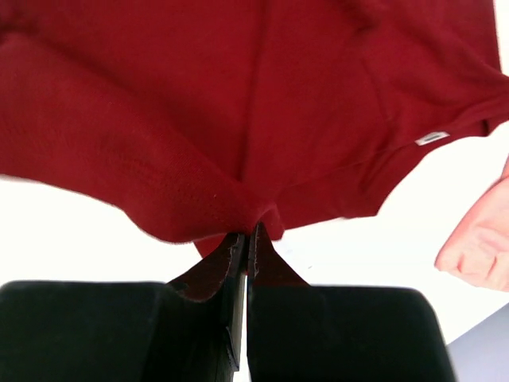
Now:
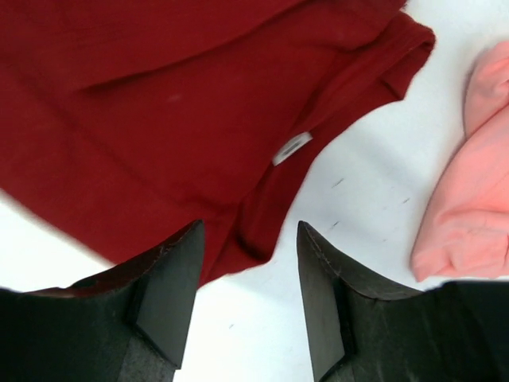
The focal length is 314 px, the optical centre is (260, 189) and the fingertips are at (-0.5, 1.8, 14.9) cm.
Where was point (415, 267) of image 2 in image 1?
[441, 259]
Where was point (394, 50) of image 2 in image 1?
[500, 106]
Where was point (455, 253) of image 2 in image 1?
[465, 258]
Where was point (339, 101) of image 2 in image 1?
[469, 121]
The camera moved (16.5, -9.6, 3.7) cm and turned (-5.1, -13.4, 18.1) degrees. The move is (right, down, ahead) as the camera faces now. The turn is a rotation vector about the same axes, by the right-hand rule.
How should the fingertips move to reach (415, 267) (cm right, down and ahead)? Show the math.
Match in image 1: (441, 259)
Lens distortion: small
Corrected for the turn = (441, 259) rotated by (5.1, 13.4, -18.1) degrees = (565, 158)
Parallax in x = 565 - 415 = 150 px
Pixels from centre = 565 - 260 = 305 px
Depth = (focal length · move right - pixels from centre · move ahead) / parallax = (314 · 16.5 - 305 · 3.7) / 150 = (5181 - 1128.5) / 150 = 4052.5 / 150 = 27.0 cm
Right of the camera = (x - centre x) · depth / focal length = (415 - 260) · 27.0 / 314 = 13.3 cm
Down from the camera = (y - centre y) · depth / focal length = (267 - 189) · 27.0 / 314 = 6.7 cm
From the fingertips = (right, down, depth) - fingertips = (13.3, 6.7, 27.0) - (-0.5, 1.8, 14.9) = (13.8, 4.9, 12.1) cm
Between the fingers? no
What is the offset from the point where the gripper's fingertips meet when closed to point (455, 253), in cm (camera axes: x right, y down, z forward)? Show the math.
Match in image 1: (465, 258)
Lens distortion: small
Corrected for the turn = (465, 258) rotated by (5.1, 13.4, -18.1) degrees = (598, 147)
Parallax in x = 598 - 455 = 143 px
Pixels from centre = 598 - 260 = 338 px
Depth = (focal length · move right - pixels from centre · move ahead) / parallax = (314 · 16.5 - 338 · 3.7) / 143 = (5181 - 1250.6) / 143 = 3930.4 / 143 = 27.5 cm
Right of the camera ≈ 17.3 cm
Down from the camera ≈ 5.7 cm
From the fingertips = (right, down, depth) - fingertips = (17.3, 5.7, 27.5) - (-0.5, 1.8, 14.9) = (17.8, 3.9, 12.6) cm
Between the fingers? no
